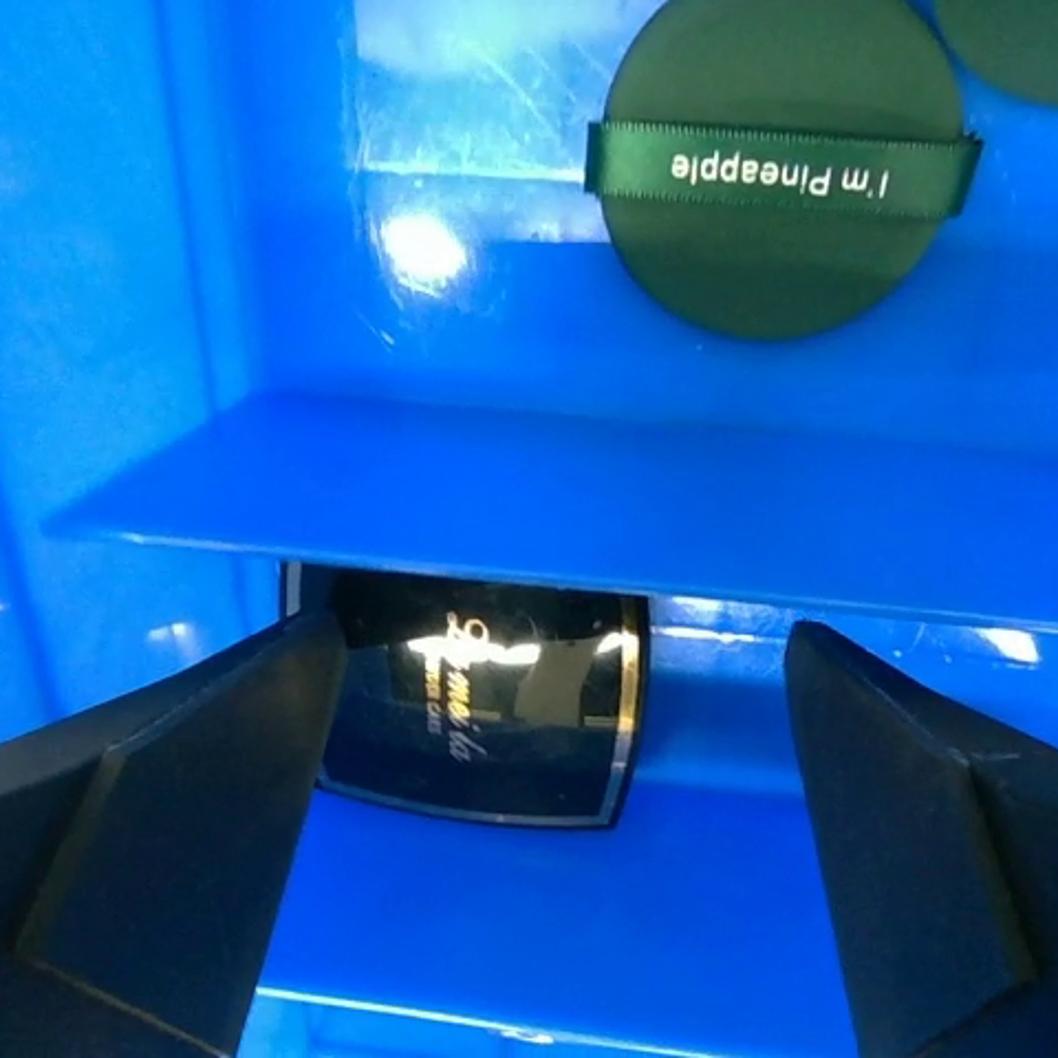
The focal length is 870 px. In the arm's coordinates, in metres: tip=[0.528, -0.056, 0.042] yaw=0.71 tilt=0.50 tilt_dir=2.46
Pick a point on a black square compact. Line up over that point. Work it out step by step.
Black square compact: at (472, 702)
Going straight down, the gripper lands at: (560, 623)
Offset right in the image ≈ -0.016 m
Offset up in the image ≈ -0.018 m
Image right, in the arm's axes = (cos(yaw), sin(yaw)) = (cos(0.71), sin(0.71)) = (0.758, 0.652)
Image up, in the arm's axes = (-sin(yaw), cos(yaw)) = (-0.652, 0.758)
Move = offset right × image right + offset up × image up = -0.016 × (0.758, 0.652) + (-0.018) × (-0.652, 0.758) = (0.000, -0.024) m
New position = tip + move = (0.528, -0.056) + (0.000, -0.024) = (0.528, -0.080) m
Distance to move = √(0.000² + (-0.024)²) = 0.024 m
Already lined up (within 0.02 m)? 0.024 ≥ 0.02, so no
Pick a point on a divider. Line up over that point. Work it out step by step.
Divider: at (660, 497)
Going straight down, the gripper lands at: (560, 623)
Offset right in the image ≈ 0.018 m
Offset up in the image ≈ 0.028 m
Image right, in the arm's axes = (cos(yaw), sin(yaw)) = (cos(0.71), sin(0.71)) = (0.758, 0.652)
Image up, in the arm's axes = (-sin(yaw), cos(yaw)) = (-0.652, 0.758)
Move = offset right × image right + offset up × image up = 0.018 × (0.758, 0.652) + 0.028 × (-0.652, 0.758) = (-0.005, 0.033) m
New position = tip + move = (0.528, -0.056) + (-0.005, 0.033) = (0.523, -0.023) m
Distance to move = √((-0.005)² + 0.033²) = 0.033 m
Already lined up (within 0.02 m)? 0.033 ≥ 0.02, so no
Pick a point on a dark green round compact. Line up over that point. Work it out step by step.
Dark green round compact: at (781, 166)
Going straight down, the gripper lands at: (560, 623)
Offset right in the image ≈ 0.033 m
Offset up in the image ≈ 0.075 m
Image right, in the arm's axes = (cos(yaw), sin(yaw)) = (cos(0.71), sin(0.71)) = (0.758, 0.652)
Image up, in the arm's axes = (-sin(yaw), cos(yaw)) = (-0.652, 0.758)
Move = offset right × image right + offset up × image up = 0.033 × (0.758, 0.652) + 0.075 × (-0.652, 0.758) = (-0.024, 0.078) m
New position = tip + move = (0.528, -0.056) + (-0.024, 0.078) = (0.504, 0.022) m
Distance to move = √((-0.024)² + 0.078²) = 0.082 m
Already lined up (within 0.02 m)? 0.082 ≥ 0.02, so no
